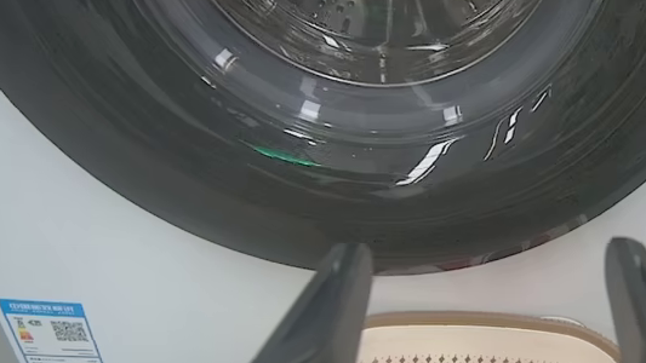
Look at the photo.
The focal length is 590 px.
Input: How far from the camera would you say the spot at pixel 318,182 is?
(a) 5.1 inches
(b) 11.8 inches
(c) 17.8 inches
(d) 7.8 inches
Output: (c) 17.8 inches
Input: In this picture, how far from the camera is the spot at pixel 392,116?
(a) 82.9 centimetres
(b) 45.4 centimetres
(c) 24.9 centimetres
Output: (b) 45.4 centimetres
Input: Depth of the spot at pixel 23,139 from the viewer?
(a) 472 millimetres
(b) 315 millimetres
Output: (a) 472 millimetres
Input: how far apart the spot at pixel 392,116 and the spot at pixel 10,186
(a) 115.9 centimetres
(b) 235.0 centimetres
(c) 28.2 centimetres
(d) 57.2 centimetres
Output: (c) 28.2 centimetres
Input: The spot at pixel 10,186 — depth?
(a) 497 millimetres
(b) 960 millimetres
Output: (a) 497 millimetres
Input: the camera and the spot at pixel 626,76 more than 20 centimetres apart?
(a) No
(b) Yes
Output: (b) Yes
